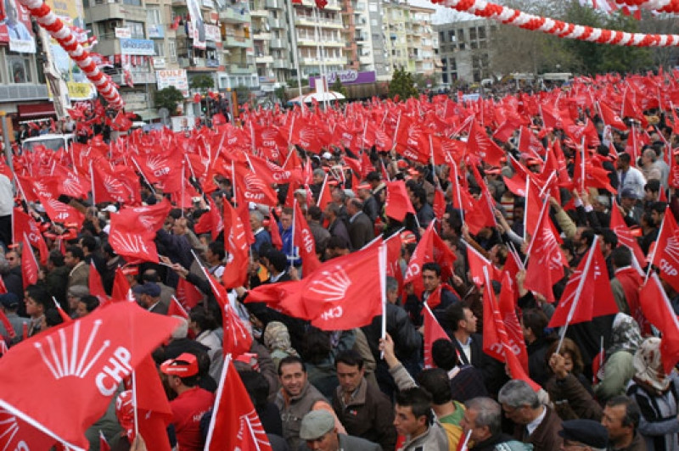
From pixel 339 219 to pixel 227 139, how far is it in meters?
9.78

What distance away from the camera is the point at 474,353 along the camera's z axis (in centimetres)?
602

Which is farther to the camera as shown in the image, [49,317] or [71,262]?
[71,262]

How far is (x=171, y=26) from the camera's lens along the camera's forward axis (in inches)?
2500

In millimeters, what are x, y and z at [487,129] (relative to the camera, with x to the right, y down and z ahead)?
(3683, -2396, 20906)

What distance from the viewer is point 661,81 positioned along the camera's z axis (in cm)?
2870

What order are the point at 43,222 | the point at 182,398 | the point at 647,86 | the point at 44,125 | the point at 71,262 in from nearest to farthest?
the point at 182,398 < the point at 71,262 < the point at 43,222 < the point at 647,86 < the point at 44,125

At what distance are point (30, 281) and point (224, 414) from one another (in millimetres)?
5628

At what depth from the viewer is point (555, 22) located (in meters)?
18.4

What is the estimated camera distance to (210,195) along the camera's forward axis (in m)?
13.1

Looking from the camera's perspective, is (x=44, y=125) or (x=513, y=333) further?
(x=44, y=125)

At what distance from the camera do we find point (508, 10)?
16.2 meters

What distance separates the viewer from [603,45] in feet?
177

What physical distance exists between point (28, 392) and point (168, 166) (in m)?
11.5

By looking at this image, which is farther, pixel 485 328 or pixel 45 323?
pixel 45 323

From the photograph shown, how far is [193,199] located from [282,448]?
905 centimetres

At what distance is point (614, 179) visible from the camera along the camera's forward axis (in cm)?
1216

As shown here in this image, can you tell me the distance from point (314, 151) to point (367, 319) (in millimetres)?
13264

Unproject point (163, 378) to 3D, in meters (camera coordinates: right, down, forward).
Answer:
(-1.18, 1.03, 5.63)

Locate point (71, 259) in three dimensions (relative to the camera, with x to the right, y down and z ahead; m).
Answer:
(-2.90, 0.37, 9.12)

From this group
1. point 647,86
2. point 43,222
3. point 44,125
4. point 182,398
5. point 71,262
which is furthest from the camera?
point 44,125

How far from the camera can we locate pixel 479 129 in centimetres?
1521

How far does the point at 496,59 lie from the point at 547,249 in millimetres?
62287
